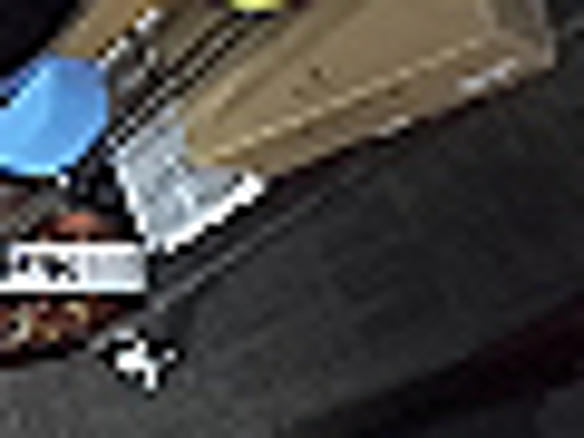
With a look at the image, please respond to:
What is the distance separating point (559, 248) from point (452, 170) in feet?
0.52

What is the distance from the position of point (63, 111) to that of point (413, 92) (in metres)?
0.34

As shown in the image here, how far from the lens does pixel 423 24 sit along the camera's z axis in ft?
2.58

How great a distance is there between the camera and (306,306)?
1.25 metres

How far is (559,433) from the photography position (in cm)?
79.4

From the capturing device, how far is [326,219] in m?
1.23

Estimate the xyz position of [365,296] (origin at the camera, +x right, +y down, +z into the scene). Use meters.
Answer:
(0.092, 0.106, 1.199)

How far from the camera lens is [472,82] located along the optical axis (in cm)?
86.6

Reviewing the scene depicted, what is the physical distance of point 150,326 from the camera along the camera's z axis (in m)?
1.40

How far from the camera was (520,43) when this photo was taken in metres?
0.80

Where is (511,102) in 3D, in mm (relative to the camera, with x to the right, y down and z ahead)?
(249, -136, 1110)

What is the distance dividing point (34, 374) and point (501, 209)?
2.974 feet

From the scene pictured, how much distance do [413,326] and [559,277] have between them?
18.5 centimetres

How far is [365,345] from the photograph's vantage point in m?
1.20

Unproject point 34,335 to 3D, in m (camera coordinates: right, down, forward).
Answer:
(-0.323, 0.148, 1.034)

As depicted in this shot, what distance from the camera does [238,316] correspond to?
130.8cm

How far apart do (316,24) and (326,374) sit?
553 millimetres

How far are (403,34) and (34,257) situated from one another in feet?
1.68
